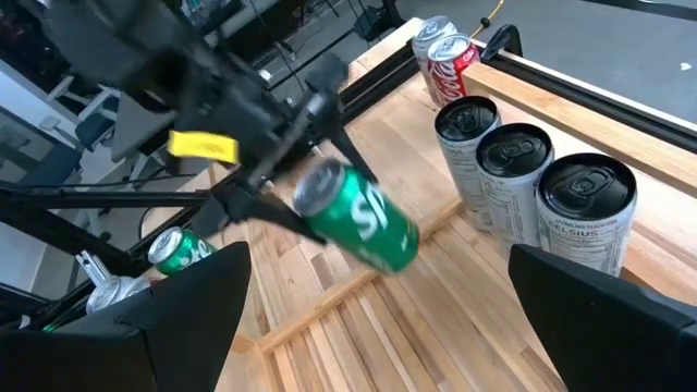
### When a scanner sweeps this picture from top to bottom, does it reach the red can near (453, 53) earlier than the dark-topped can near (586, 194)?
yes

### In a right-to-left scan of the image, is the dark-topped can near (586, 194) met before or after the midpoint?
before

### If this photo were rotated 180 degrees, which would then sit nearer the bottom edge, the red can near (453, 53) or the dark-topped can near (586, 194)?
the red can

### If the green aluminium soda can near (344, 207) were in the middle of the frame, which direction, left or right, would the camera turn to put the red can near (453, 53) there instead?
right

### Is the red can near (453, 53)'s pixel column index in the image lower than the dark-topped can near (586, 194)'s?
yes

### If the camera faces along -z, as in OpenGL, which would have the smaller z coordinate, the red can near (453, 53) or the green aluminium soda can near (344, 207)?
the red can

